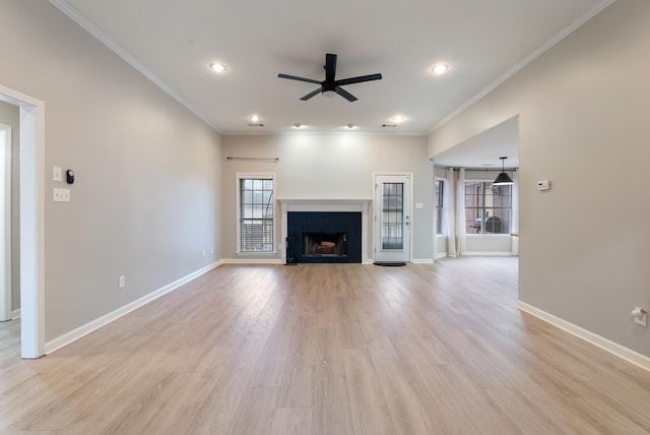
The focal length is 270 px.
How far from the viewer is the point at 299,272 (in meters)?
5.18

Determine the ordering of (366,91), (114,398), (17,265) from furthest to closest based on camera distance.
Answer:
1. (366,91)
2. (17,265)
3. (114,398)

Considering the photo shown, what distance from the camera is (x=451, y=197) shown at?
746 centimetres

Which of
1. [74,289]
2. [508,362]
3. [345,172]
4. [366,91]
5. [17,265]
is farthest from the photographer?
[345,172]

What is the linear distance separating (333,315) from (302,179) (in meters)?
3.71

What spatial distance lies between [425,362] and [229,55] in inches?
140

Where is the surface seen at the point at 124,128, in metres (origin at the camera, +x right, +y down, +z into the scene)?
(-2.22, -0.98, 3.02)

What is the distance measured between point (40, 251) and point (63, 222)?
0.31 metres

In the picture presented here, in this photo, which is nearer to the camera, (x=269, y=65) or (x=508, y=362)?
(x=508, y=362)

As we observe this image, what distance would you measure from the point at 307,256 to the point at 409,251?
232cm

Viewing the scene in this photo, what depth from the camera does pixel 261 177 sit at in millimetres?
6070

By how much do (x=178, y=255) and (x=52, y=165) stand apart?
7.21 feet

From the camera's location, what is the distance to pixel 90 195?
2.60m

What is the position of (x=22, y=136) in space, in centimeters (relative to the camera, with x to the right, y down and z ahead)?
(-229, -61, 207)

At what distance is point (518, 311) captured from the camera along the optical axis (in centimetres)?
314

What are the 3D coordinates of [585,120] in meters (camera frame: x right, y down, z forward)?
(2.34, -0.87, 2.45)

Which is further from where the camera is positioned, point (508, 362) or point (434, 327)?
point (434, 327)

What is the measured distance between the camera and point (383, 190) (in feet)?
20.2

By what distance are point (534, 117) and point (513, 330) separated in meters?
2.27

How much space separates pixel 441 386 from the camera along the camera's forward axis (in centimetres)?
174

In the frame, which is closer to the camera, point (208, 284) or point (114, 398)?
point (114, 398)

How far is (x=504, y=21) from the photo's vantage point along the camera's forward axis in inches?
98.0

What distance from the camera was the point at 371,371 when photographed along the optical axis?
1.90 meters
